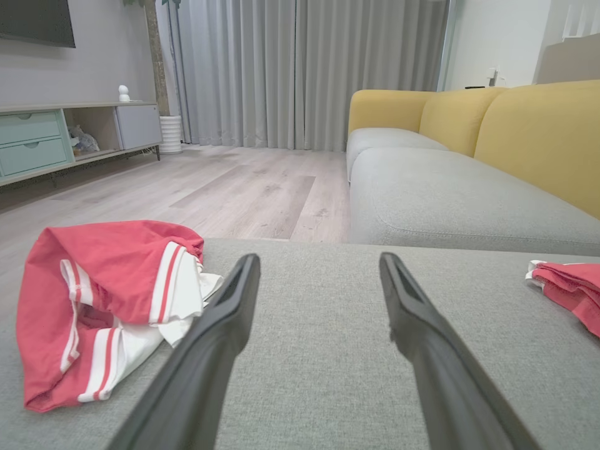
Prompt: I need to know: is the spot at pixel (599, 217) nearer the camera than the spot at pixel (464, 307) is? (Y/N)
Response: N

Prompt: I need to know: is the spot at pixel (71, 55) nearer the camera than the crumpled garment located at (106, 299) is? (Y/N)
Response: N

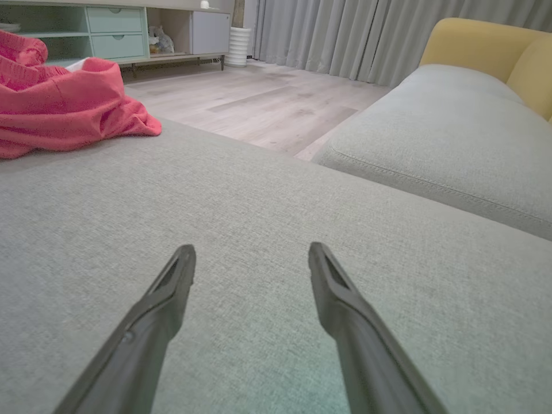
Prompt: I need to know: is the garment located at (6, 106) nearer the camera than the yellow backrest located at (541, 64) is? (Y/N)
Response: Y

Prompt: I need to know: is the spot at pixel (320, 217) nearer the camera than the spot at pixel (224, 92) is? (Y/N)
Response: Y

